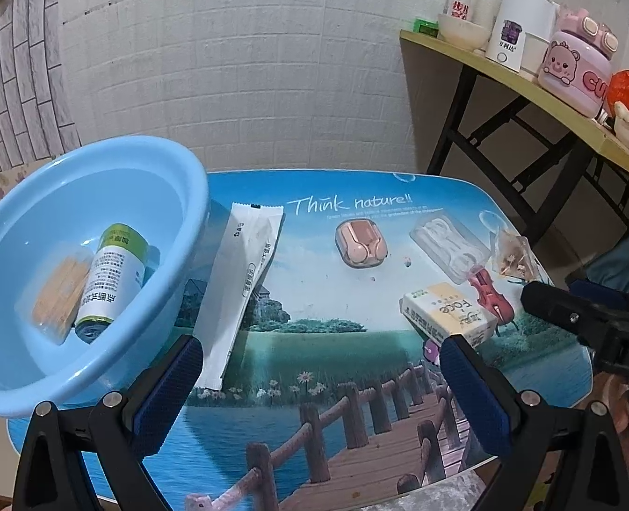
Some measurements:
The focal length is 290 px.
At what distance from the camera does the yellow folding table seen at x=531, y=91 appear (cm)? The depth is 25.7 cm.
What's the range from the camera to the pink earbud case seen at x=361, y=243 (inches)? It's 9.6 in away.
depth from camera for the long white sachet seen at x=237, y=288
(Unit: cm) Its depth is about 21.7 cm.
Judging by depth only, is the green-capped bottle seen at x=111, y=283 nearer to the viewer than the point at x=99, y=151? Yes
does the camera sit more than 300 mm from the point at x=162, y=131 Yes
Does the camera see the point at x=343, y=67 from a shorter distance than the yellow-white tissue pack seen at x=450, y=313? No
